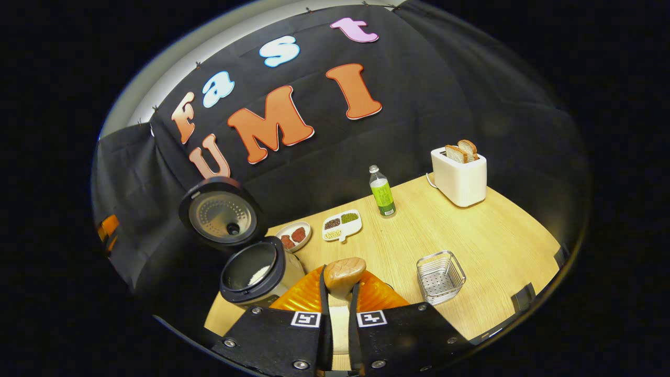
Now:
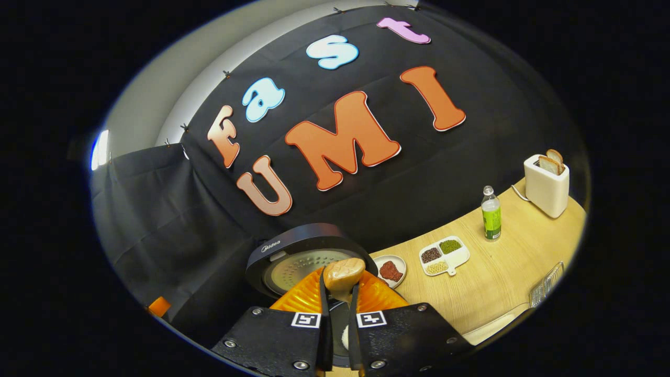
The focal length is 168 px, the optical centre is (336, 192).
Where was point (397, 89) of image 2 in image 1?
[320, 84]
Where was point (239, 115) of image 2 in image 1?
[198, 101]
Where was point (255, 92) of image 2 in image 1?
[213, 83]
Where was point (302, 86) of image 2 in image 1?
[248, 80]
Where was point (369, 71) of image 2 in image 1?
[300, 69]
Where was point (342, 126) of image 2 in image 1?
[269, 113]
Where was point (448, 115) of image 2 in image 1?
[363, 106]
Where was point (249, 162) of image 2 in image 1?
[200, 139]
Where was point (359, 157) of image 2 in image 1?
[280, 138]
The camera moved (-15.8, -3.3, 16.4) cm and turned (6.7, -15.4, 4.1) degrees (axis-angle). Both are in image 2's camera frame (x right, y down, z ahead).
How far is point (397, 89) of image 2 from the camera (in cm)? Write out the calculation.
Match in image 1: (320, 84)
Lens distortion: too large to triangulate
Estimated depth ≈ 47.5 cm
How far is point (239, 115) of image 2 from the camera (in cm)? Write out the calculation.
Match in image 1: (198, 101)
Lens distortion: too large to triangulate
Estimated depth ≈ 66.9 cm
